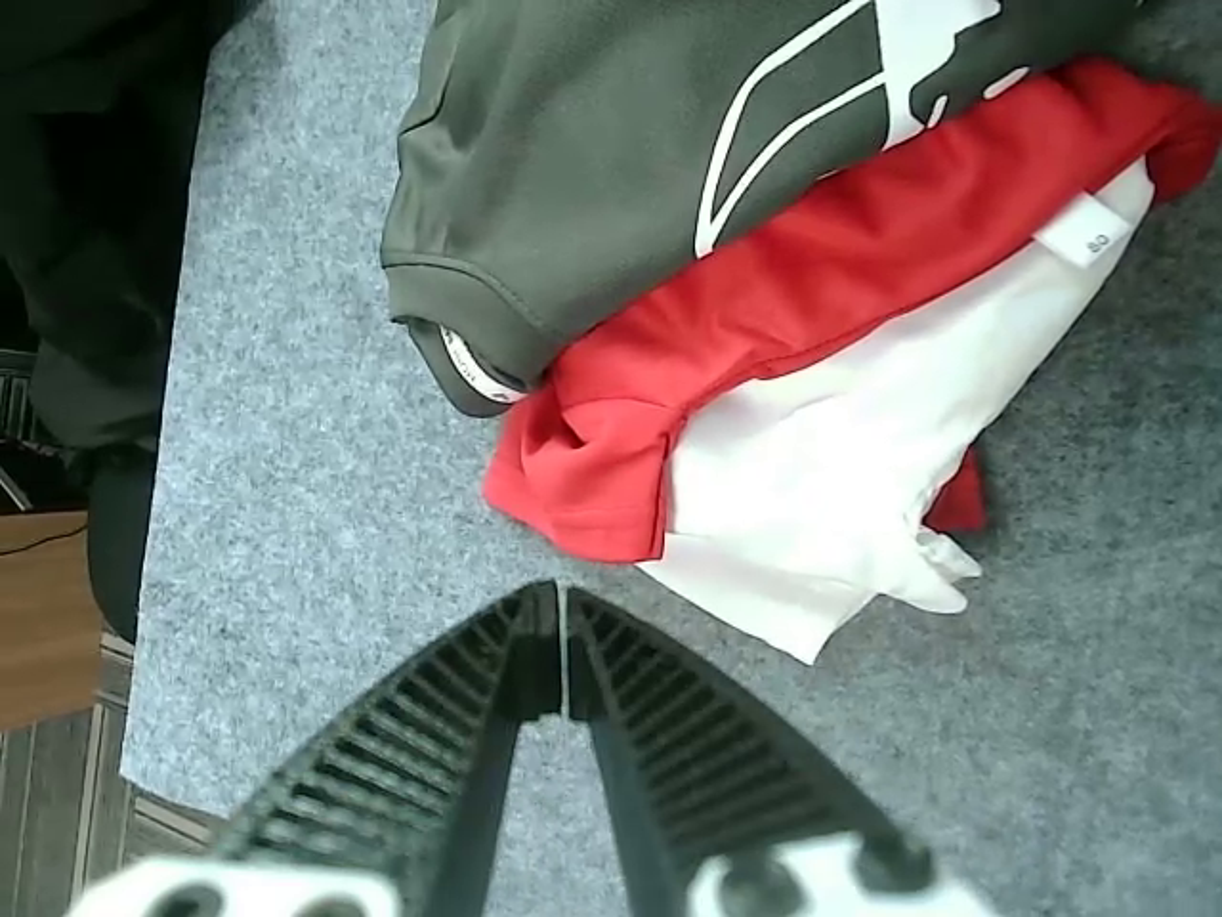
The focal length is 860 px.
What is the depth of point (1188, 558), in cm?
24.6
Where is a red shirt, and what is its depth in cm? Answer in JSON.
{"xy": [764, 323], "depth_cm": 23.0}
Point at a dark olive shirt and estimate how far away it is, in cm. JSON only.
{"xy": [613, 153], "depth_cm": 22.9}
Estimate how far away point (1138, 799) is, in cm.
25.0
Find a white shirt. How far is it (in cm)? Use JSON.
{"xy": [862, 499], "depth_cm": 23.4}
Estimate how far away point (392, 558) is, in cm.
35.1
